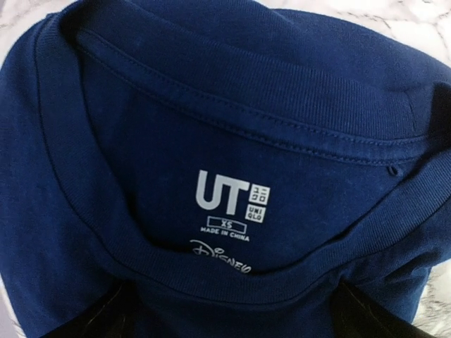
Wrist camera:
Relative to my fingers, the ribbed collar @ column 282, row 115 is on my right.
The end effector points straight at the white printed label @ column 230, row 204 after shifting 0 cm left and 5 cm up.
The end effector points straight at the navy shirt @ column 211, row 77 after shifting 1 cm left and 9 cm up.
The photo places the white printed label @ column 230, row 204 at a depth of 7 cm.
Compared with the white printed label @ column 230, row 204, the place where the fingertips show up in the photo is lower.
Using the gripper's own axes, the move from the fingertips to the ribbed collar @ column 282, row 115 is 1 cm right, 7 cm up and 1 cm forward.
